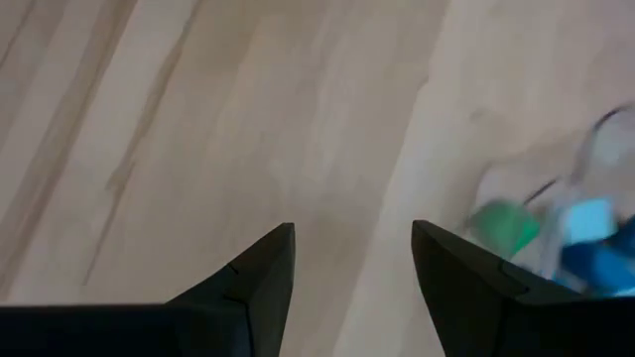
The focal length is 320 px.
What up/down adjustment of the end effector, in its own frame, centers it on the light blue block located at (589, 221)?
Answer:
down: 2.2 inches
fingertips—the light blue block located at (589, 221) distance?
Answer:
9.2 inches
